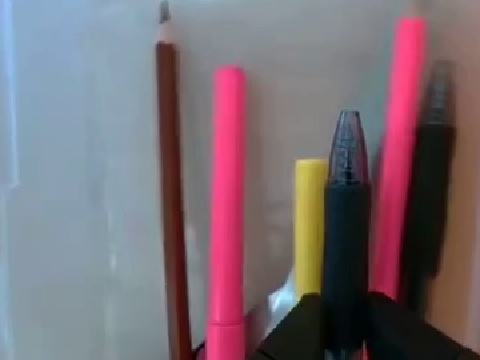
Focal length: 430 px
Suppose the image is rotated 180 degrees. Which of the pink pencil at x=224, y=332 or the brown pencil at x=166, y=47 would end up nearer the top edge?
Answer: The pink pencil.
With pixel x increasing to the right, is the brown pencil at x=166, y=47's x-coordinate minus the image centre's x negative or positive?
Answer: Negative.
I want a half-size crop that includes the brown pencil at x=166, y=47. Which half do I discard, right or left?
Answer: Right.
